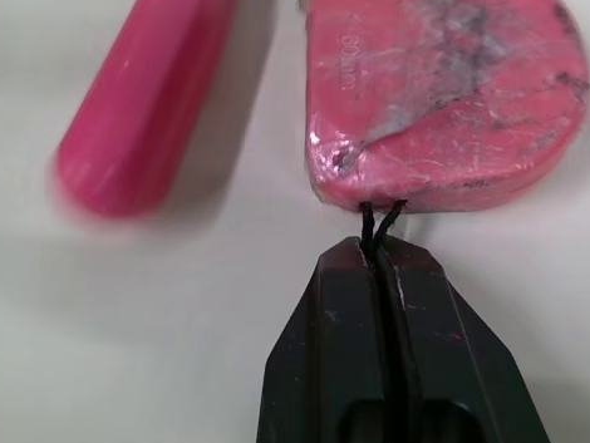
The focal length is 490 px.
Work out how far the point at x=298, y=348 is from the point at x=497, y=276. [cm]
4.7
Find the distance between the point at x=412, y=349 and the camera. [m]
0.062
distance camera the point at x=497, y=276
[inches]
3.7
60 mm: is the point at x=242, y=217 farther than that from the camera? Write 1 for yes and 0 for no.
1
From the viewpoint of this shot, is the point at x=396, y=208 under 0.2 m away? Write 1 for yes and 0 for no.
1
